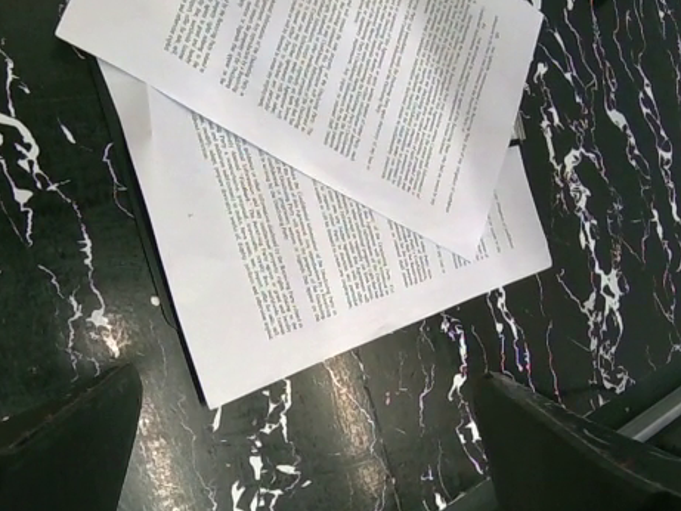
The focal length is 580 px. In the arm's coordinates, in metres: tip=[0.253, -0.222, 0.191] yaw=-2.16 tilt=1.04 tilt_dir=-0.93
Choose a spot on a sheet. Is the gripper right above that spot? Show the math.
Sheet: pixel (370, 67)
Where the gripper would land: (145, 370)
Offset right in the picture ≈ 0.138 m
Offset up in the picture ≈ 0.200 m
Picture right, in the arm's axes = (cos(yaw), sin(yaw)) = (cos(-2.16), sin(-2.16)) = (-0.556, -0.831)
Picture up, in the arm's axes = (-sin(yaw), cos(yaw)) = (0.831, -0.556)
Move = offset right * picture right + offset up * picture up = 0.138 * (-0.556, -0.831) + 0.200 * (0.831, -0.556) = (0.089, -0.226) m
Goal = tip + move = (0.253, -0.222) + (0.089, -0.226) = (0.342, -0.448) m
Length of the move = sqrt(0.089^2 + (-0.226)^2) = 0.243 m
Lined up (within 0.02 m)? 0.243 >= 0.02, so no
